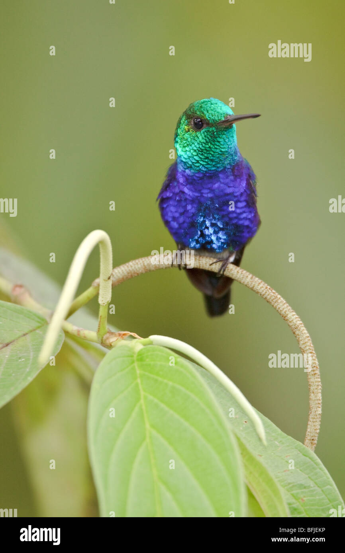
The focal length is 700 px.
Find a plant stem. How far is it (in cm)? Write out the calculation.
Position in the image: (75, 283)
Edge pixels: (39, 363), (106, 234)
Apparent span = sqrt((106 - 39)^2 + (363 - 234)^2) = 145 px
Actual span ≈ 4.6 cm
Distance from the camera = focal length * actual span / apparent span = 700 * 4.6 / 145 = 22.2 cm
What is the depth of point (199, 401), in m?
0.23
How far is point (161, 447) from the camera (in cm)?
22.9
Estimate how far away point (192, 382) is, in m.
0.23
